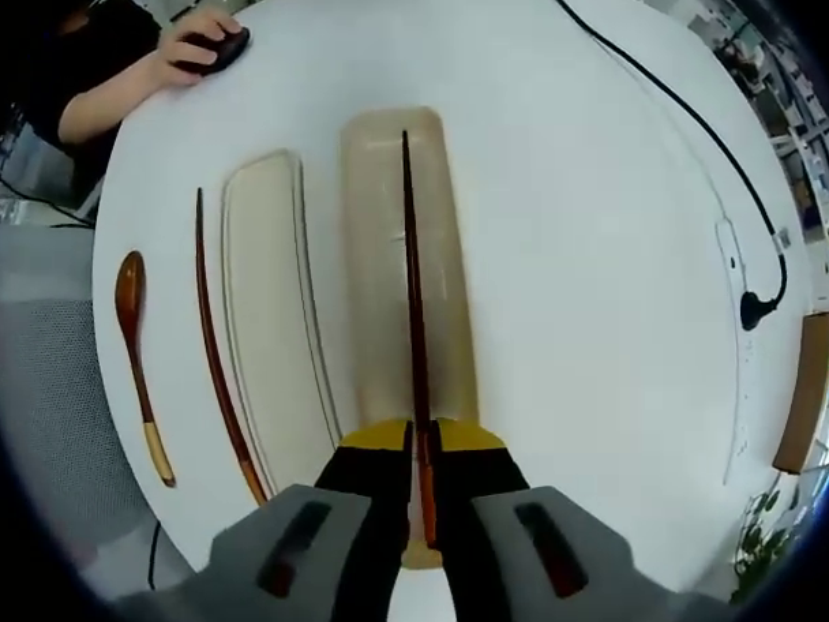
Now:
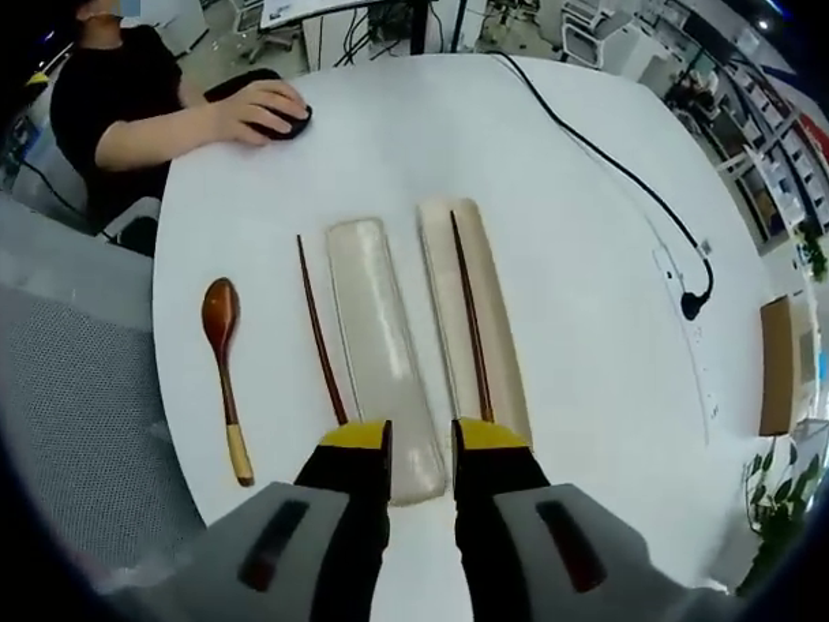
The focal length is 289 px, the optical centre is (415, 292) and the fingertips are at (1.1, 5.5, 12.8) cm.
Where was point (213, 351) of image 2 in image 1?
[125, 341]
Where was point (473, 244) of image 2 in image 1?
[428, 176]
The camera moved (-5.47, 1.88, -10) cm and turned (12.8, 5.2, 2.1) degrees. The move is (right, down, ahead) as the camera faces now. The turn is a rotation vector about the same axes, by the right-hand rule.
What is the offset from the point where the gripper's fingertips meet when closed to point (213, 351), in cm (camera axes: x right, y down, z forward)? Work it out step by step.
Same point in image 1: (125, 341)
Lens distortion: too large to triangulate
Depth by eye ≈ 19.9 cm
Right of the camera ≈ -17.3 cm
Down from the camera ≈ 5.1 cm
From the fingertips = (right, down, depth) - fingertips = (-17.3, 5.1, 19.9) - (1.1, 5.5, 12.8) = (-18.4, -0.4, 7.1) cm
Would closing now pinch that exact spot? no
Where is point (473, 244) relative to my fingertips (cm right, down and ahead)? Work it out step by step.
Same point in image 1: (428, 176)
Lens distortion: small
Corrected for the turn = (428, 176) rotated by (-12.8, -5.2, -2.1) degrees = (399, 246)
Shift in x = 399 - 473 = -74 px
Pixels from centre = 399 - 415 = -16 px
Depth = (focal length * move right - pixels from centre * move ahead) / shift = (289 * (-5.47) - (-16) * (-10)) / (-74) = (-1580.83 - 160) / (-74) = -1740.83 / (-74) = 23.5 cm
Right of the camera = (x - centre x) * depth / focal length = (473 - 415) * 23.5 / 289 = 4.7 cm
Down from the camera = (y - centre y) * depth / focal length = (244 - 292) * 23.5 / 289 = -3.9 cm
From the fingertips = (right, down, depth) - fingertips = (4.7, -3.9, 23.5) - (1.1, 5.5, 12.8) = (3.6, -9.4, 10.7) cm
Would closing now pinch that exact spot? no
